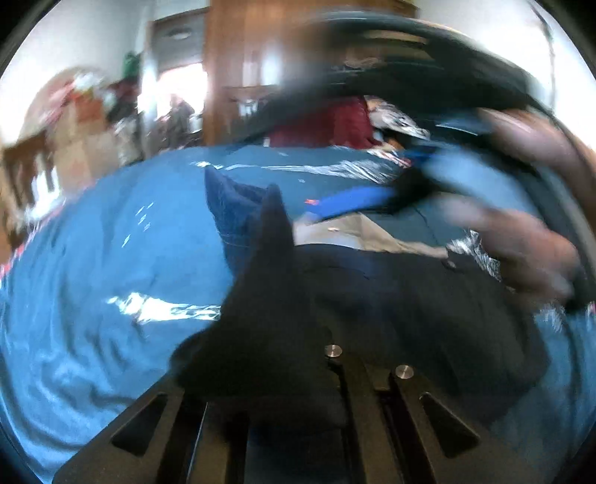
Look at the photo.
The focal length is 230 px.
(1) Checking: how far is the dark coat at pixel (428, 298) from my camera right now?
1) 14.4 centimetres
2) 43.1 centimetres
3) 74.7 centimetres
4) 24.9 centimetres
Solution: 4
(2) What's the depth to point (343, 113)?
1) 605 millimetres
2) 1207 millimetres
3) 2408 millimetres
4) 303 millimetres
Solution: 2
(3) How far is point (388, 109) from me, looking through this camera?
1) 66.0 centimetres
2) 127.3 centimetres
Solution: 2
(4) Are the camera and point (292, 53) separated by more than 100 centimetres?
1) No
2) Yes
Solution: 2
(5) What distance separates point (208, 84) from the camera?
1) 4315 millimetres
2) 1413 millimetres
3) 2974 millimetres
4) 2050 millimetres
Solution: 2
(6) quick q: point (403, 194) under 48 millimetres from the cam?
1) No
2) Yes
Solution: 1
